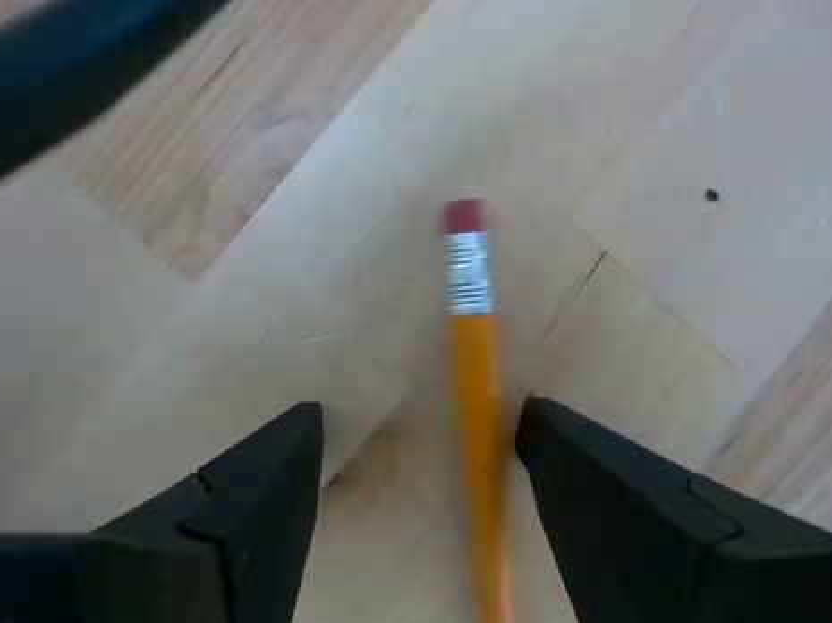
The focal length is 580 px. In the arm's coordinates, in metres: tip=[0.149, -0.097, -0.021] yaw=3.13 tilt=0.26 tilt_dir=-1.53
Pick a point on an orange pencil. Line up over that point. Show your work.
Orange pencil: pixel (473, 421)
Spot straight below the gripper: (430, 428)
Offset right in the image ≈ 0.008 m
Offset up in the image ≈ 0.003 m
Image right, in the arm's axes = (cos(yaw), sin(yaw)) = (cos(3.13), sin(3.13)) = (-1.000, 0.012)
Image up, in the arm's axes = (-sin(yaw), cos(yaw)) = (-0.012, -1.000)
Move = offset right × image right + offset up × image up = 0.008 × (-1.000, 0.012) + 0.003 × (-0.012, -1.000) = (-0.008, -0.003) m
New position = tip + move = (0.149, -0.097) + (-0.008, -0.003) = (0.141, -0.100) m
Distance to move = √((-0.008)² + (-0.003)²) = 0.009 m
Lined up already (within 0.02 m)? 0.009 < 0.02, so yes
